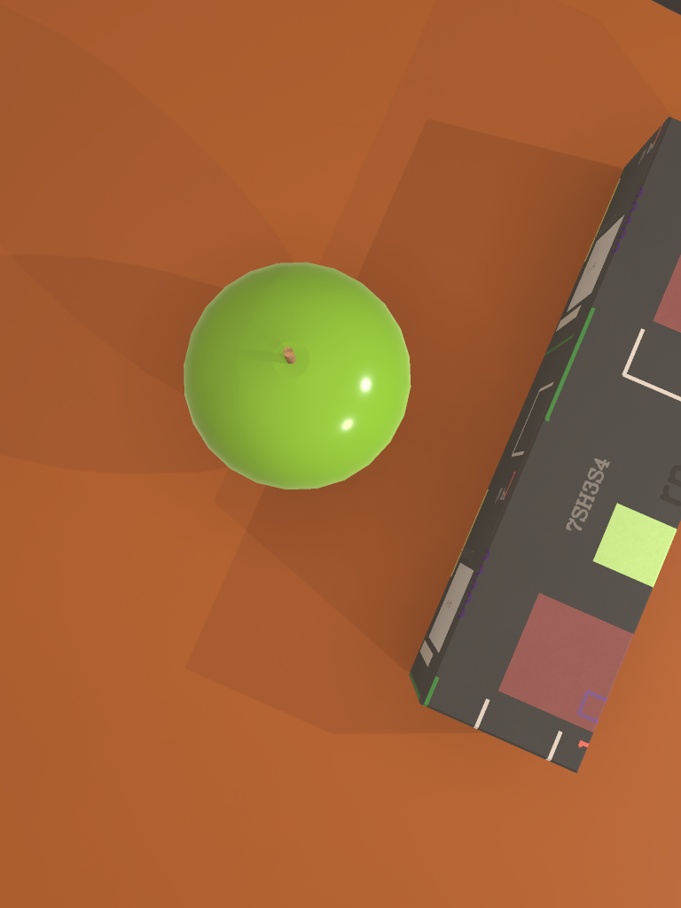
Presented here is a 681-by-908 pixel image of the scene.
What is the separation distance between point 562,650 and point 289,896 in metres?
0.126

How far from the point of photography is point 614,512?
213mm

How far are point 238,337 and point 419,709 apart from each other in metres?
0.139

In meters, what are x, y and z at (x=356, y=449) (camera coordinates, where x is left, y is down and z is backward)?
(-0.005, -0.001, -0.202)

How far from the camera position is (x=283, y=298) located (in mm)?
194

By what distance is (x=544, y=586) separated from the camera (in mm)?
212

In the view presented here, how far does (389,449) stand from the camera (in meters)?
0.251

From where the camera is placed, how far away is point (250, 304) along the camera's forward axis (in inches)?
7.67

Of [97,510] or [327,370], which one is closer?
[327,370]

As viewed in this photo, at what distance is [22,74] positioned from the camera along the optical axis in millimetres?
257

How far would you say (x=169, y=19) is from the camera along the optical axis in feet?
0.848

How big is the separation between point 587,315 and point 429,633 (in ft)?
0.368

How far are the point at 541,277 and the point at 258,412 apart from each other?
0.398ft

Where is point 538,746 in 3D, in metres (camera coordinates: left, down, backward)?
(-0.057, 0.084, -0.210)

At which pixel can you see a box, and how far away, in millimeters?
(575, 493), 214 millimeters

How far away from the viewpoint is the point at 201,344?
200 mm

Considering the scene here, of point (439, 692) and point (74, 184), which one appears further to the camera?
point (74, 184)

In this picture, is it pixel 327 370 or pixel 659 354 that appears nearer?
pixel 327 370
